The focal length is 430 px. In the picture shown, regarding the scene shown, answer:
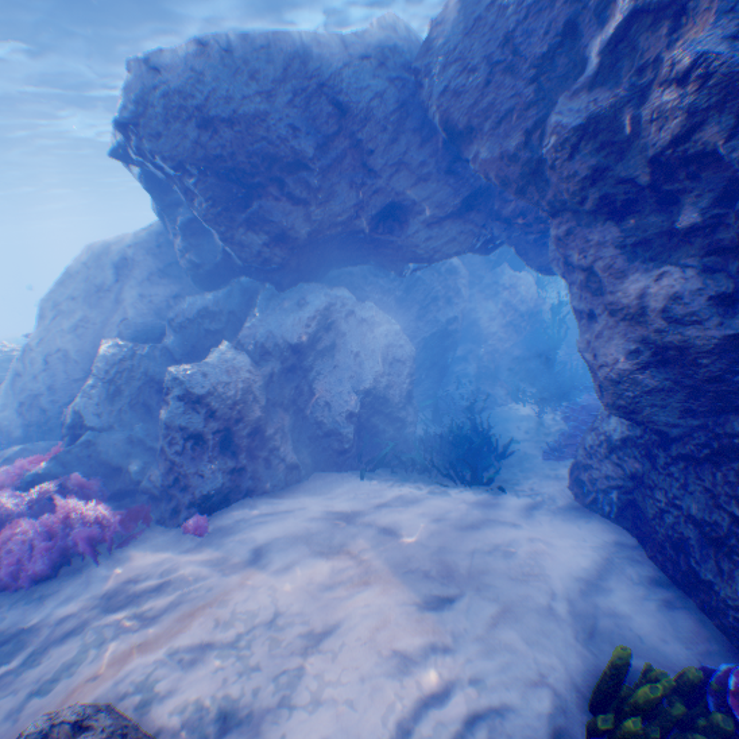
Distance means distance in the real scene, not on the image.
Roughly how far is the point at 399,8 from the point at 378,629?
18.4 metres

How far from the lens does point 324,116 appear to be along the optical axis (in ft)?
22.4

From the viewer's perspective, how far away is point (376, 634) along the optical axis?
396 centimetres

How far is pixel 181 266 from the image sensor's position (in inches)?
401

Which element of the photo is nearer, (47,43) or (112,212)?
(47,43)

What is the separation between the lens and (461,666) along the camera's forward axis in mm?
3687

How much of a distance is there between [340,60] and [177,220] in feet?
15.0

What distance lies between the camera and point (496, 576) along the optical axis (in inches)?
185

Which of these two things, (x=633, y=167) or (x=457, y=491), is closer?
(x=633, y=167)

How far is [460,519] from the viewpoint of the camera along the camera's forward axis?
19.5 feet

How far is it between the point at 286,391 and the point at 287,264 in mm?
2449

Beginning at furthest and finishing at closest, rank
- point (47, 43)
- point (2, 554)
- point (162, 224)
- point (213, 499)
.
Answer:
point (47, 43), point (162, 224), point (213, 499), point (2, 554)

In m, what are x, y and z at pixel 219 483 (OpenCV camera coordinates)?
(-2.41, 1.83, 6.80)

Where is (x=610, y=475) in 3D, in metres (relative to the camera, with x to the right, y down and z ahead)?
(3.63, 1.61, 6.52)

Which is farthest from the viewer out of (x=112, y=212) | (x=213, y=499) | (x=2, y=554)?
(x=112, y=212)

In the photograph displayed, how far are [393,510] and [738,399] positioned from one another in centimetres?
433

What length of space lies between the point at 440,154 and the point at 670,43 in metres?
3.79

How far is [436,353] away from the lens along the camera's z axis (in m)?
12.6

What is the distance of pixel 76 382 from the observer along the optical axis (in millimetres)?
9563

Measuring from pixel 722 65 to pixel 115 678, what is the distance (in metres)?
7.26

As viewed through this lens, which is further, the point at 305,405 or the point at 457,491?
the point at 305,405

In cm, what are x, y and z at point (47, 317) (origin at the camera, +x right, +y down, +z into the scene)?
(-774, -123, 1031)

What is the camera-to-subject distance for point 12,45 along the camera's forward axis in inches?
550
